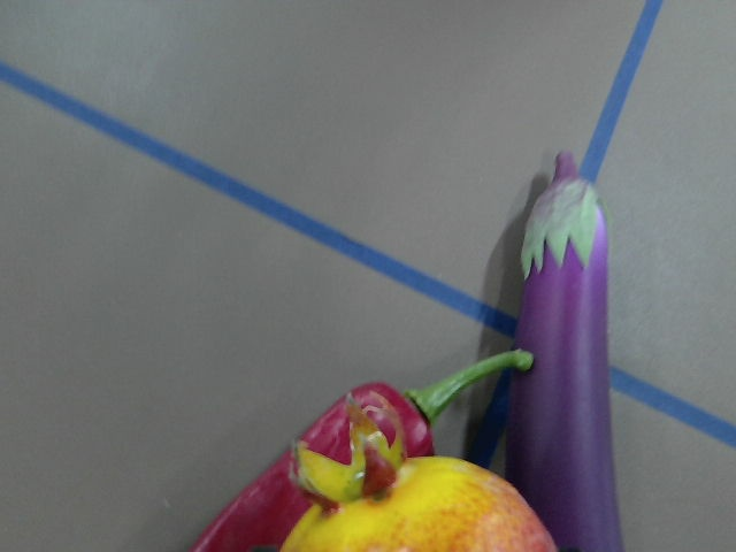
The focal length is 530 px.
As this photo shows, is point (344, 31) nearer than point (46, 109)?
No

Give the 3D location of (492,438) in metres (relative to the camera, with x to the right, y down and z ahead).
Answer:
(0.053, 0.070, 0.226)

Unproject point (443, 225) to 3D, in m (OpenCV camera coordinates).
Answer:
(0.037, -0.024, 0.265)

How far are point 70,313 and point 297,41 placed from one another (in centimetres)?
19.0

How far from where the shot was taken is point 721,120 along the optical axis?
302 mm

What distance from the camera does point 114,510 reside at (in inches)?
8.18

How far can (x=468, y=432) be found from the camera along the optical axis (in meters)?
0.226

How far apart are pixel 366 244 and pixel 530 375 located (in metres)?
0.098

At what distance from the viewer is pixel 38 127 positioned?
0.891ft

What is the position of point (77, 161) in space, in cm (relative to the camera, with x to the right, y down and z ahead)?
(-14.5, -5.6, 26.5)

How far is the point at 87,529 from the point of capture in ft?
0.671

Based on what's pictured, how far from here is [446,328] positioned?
0.245 meters

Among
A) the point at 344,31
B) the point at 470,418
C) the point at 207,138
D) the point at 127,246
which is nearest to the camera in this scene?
the point at 470,418

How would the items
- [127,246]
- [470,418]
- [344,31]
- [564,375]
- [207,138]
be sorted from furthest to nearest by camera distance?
[344,31]
[207,138]
[127,246]
[470,418]
[564,375]

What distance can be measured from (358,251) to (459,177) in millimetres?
68

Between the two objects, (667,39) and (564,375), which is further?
(667,39)

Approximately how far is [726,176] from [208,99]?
0.930ft

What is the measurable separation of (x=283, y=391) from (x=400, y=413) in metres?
0.057

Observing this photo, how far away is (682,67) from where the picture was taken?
31.5cm

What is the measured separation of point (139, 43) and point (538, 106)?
22.7 cm

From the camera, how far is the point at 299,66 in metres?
0.299

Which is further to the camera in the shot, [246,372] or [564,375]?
[246,372]

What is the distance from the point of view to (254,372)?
232 mm
